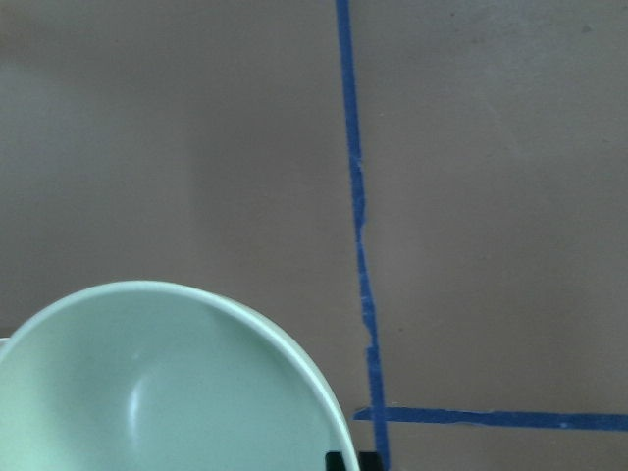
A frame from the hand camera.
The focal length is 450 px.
Q1. So how far away from us is the spot at pixel x=544, y=351 in this picture?
A) 28.0 cm
B) 19.6 cm
A1. A

Q2. The spot at pixel x=277, y=435 nearer to the lens than the spot at pixel x=201, y=207?
A) No
B) Yes
A2. B

Q3. Check whether the distance from the camera to the spot at pixel x=461, y=271 is below 12 cm.
A) Yes
B) No
A3. B

Q4. Check if the spot at pixel x=143, y=80 is closer to camera than the spot at pixel x=441, y=329.
A) No
B) Yes
A4. A

Q5. Say the depth of the spot at pixel x=276, y=177.
A) 52.9 cm
B) 35.2 cm
A5. B

Q6. How far from the spot at pixel x=276, y=177 is the spot at pixel x=277, y=435?
A) 9.9 cm
B) 4.6 cm
C) 21.1 cm
D) 45.2 cm
A6. C

Q7. Say how far the spot at pixel x=441, y=329 is from the spot at pixel x=143, y=80.
A) 32.6 cm
B) 14.8 cm
A7. A

